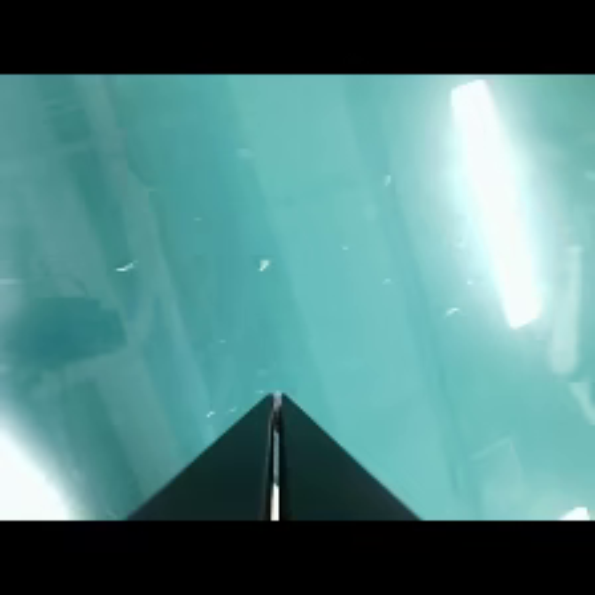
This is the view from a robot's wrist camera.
Which is nearer in depth, pixel x=593, y=418 or pixel x=81, y=99? Reply in plain English.
Pixel x=81, y=99, I think.
How far away from the viewer does pixel x=261, y=386 sit? Reply in plain English.
That's 37.0 cm.
Which is closest to the camera between pixel x=195, y=104 and pixel x=591, y=466? Reply in plain English.
That's pixel x=195, y=104.
Can you tell how far pixel x=35, y=144 is from the camera? Reply in plain English.
Estimated at 31.2 cm.
